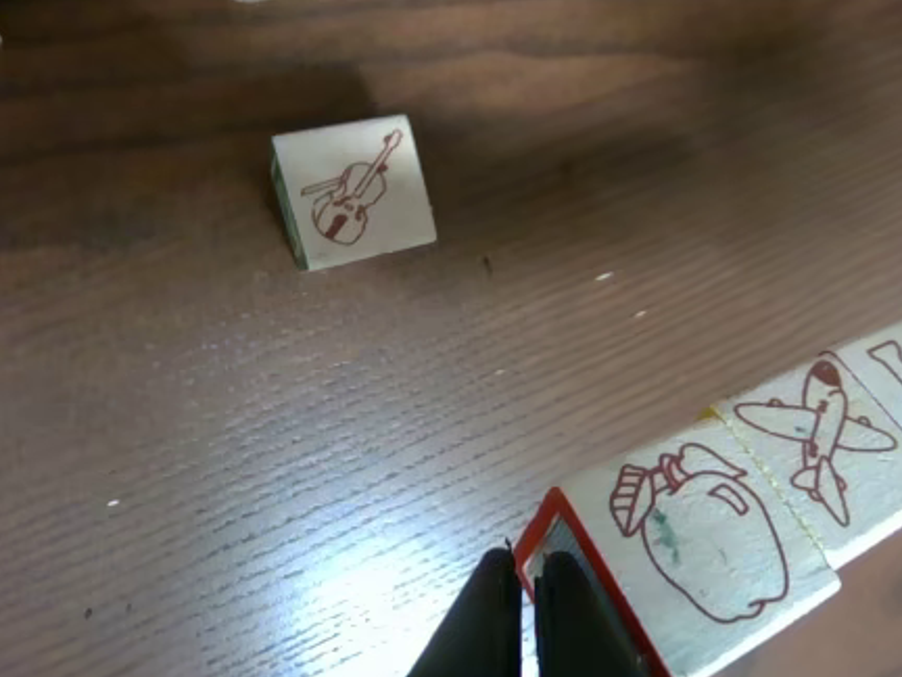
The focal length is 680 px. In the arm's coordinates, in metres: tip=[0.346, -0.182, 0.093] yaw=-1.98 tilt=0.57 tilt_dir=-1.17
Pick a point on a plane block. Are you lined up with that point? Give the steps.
Plane block: pixel (819, 439)
Where the gripper would land: (377, 447)
Gap right in the picture ≈ 0.047 m
Gap up in the picture ≈ 0.018 m
Picture right, in the arm's axes = (cos(yaw), sin(yaw)) = (cos(-1.98), sin(-1.98)) = (-0.398, -0.917)
Picture up, in the arm's axes = (-sin(yaw), cos(yaw)) = (0.917, -0.398)
Move = gap right × picture right + gap up × picture up = 0.047 × (-0.398, -0.917) + 0.018 × (0.917, -0.398) = (-0.002, -0.050) m
New position = tip + move = (0.346, -0.182) + (-0.002, -0.050) = (0.344, -0.232) m
Length of the move = √((-0.002)² + (-0.050)²) = 0.050 m
Lined up (within 0.02 m)? 0.050 ≥ 0.02, so no
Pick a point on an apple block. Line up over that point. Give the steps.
Apple block: pixel (715, 544)
Where the gripper would land: (377, 447)
Gap right in the picture ≈ 0.021 m
Gap up in the picture ≈ 0.007 m (as if seen from straight overhead; perspective puts the point's pixel below the landing spot)
Picture right, in the arm's axes = (cos(yaw), sin(yaw)) = (cos(-1.98), sin(-1.98)) = (-0.398, -0.917)
Picture up, in the arm's axes = (-sin(yaw), cos(yaw)) = (0.917, -0.398)
Move = gap right × picture right + gap up × picture up = 0.021 × (-0.398, -0.917) + 0.007 × (0.917, -0.398) = (-0.002, -0.022) m
New position = tip + move = (0.346, -0.182) + (-0.002, -0.022) = (0.344, -0.204) m
Length of the move = √((-0.002)² + (-0.022)²) = 0.022 m
Lined up already (within 0.02 m)? 0.022 ≥ 0.02, so no
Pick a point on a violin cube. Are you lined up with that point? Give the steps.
Violin cube: pixel (353, 191)
Where the gripper would land: (377, 447)
Gap right in the picture ≈ -0.012 m
Gap up in the picture ≈ 0.065 m
Picture right, in the arm's axes = (cos(yaw), sin(yaw)) = (cos(-1.98), sin(-1.98)) = (-0.398, -0.917)
Picture up, in the arm's axes = (-sin(yaw), cos(yaw)) = (0.917, -0.398)
Move = gap right × picture right + gap up × picture up = -0.012 × (-0.398, -0.917) + 0.065 × (0.917, -0.398) = (0.064, -0.015) m
New position = tip + move = (0.346, -0.182) + (0.064, -0.015) = (0.410, -0.197) m
Length of the move = √(0.064² + (-0.015)²) = 0.066 m
Lined up (within 0.02 m)? 0.066 ≥ 0.02, so no
